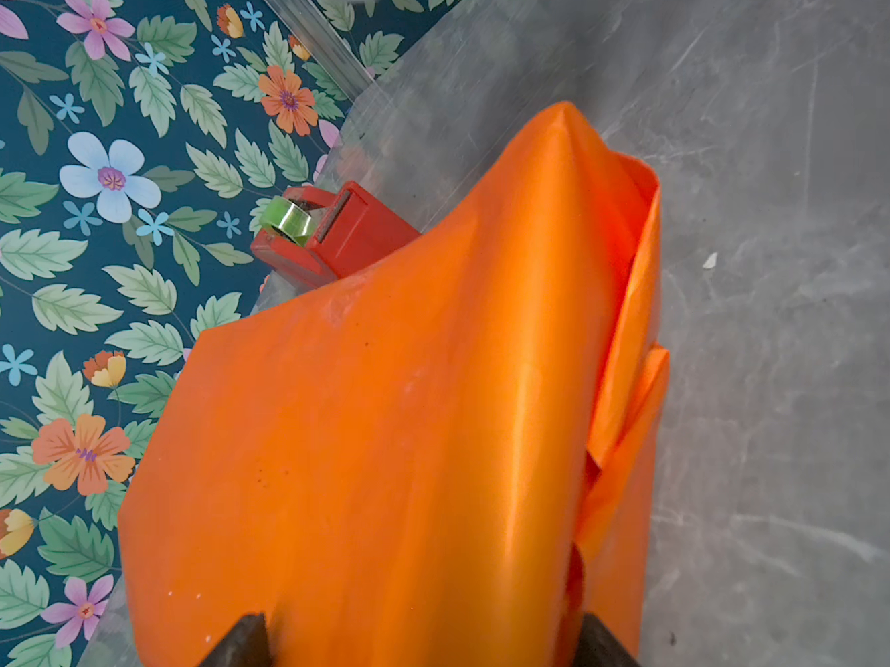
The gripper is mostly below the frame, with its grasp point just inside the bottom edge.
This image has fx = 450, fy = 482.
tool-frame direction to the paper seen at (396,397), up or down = up
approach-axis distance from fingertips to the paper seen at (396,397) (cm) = 3.6
